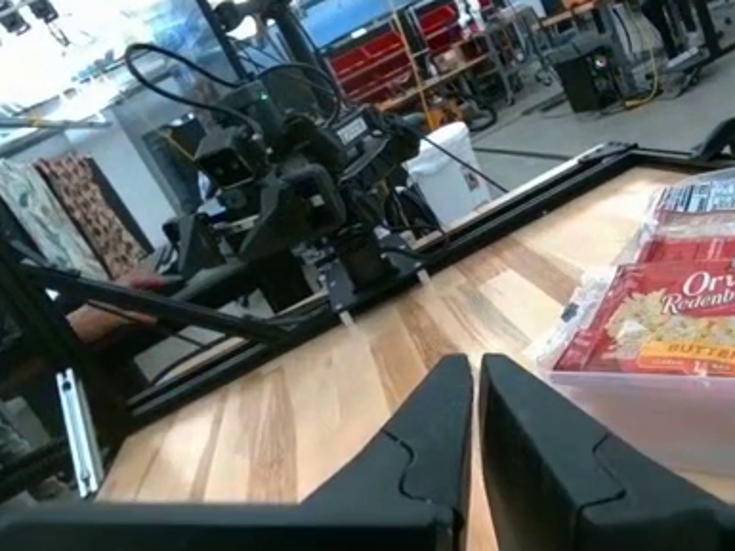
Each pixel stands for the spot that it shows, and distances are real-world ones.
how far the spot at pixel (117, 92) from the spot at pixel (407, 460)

5138 mm

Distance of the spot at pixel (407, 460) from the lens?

67 mm

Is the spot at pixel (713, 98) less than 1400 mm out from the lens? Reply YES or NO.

NO

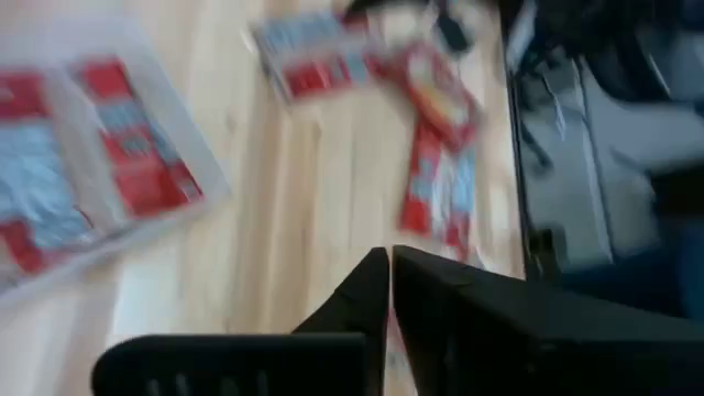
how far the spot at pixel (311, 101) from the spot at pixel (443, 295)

432 mm

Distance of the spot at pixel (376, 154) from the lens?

480 mm

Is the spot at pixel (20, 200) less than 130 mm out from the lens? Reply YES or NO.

NO

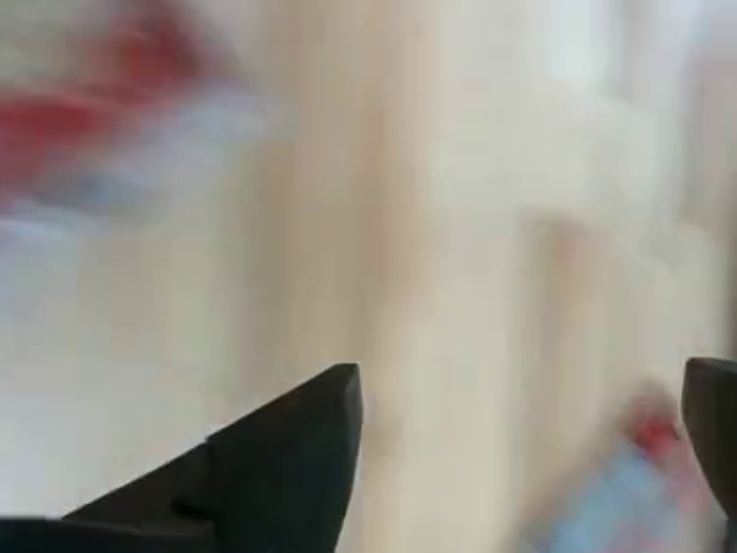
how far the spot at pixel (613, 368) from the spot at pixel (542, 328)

63 mm

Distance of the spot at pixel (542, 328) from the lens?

342 mm

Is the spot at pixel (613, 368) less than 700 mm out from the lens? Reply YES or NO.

YES

